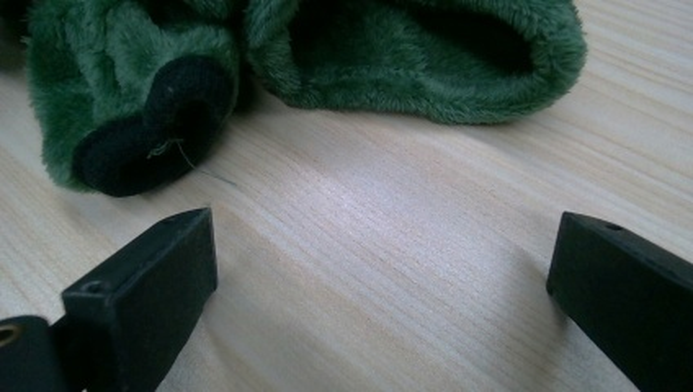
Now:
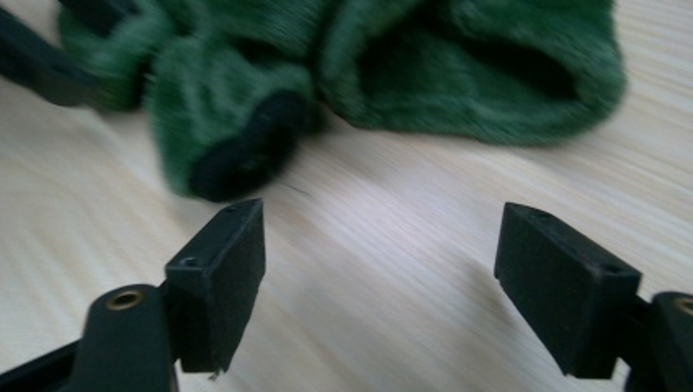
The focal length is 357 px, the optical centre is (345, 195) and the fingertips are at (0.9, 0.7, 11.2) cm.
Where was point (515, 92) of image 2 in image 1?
[468, 66]
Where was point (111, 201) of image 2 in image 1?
out of view
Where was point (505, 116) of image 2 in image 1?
[458, 92]
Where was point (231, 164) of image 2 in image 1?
[133, 148]
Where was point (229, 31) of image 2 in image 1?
out of view
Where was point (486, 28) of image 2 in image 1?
out of view
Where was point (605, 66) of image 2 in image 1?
[564, 30]
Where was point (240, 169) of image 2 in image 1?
[148, 154]
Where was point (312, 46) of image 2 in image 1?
[235, 5]
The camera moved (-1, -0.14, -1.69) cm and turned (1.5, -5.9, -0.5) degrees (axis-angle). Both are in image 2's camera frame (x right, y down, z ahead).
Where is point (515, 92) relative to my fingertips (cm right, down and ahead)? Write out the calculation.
Match in image 1: (468, 66)
Lens distortion: small
With the camera's turn undone = (468, 66) rotated by (-1.5, 5.9, 0.5) degrees = (511, 73)
Shift in y = 73 - 92 = -19 px
Pixels from centre = 73 - 195 = -122 px
Depth = (focal length * move down - pixels from centre * move ahead) / shift = (357 * (-0.14) - (-122) * (-1.69)) / (-19) = (-49.98 - 206.18) / (-19) = -256.16 / (-19) = 13.5 cm
Right of the camera = (x - centre x) * depth / focal length = (515 - 345) * 13.5 / 357 = 6.4 cm
Down from the camera = (y - centre y) * depth / focal length = (92 - 195) * 13.5 / 357 = -3.9 cm
Offset = (right, down, depth) - fingertips = (6.4, -3.9, 13.5) - (0.9, 0.7, 11.2) = (5.5, -4.6, 2.3) cm
Would closing now pinch that exact spot? no
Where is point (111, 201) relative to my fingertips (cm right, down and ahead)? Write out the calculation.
Match in image 1: out of view, so can't triangulate
Depth by eye: about 14.0 cm
Right of the camera = (x - centre x) * depth / focal length = (111 - 345) * 14.0 / 357 = -9.2 cm
Down from the camera = (y - centre y) * depth / focal length = (201 - 195) * 14.0 / 357 = 0.2 cm
Offset = (right, down, depth) - fingertips = (-9.2, 0.2, 14.0) - (0.9, 0.7, 11.2) = (-10.1, -0.5, 2.8) cm
Would closing now pinch that exact spot? no
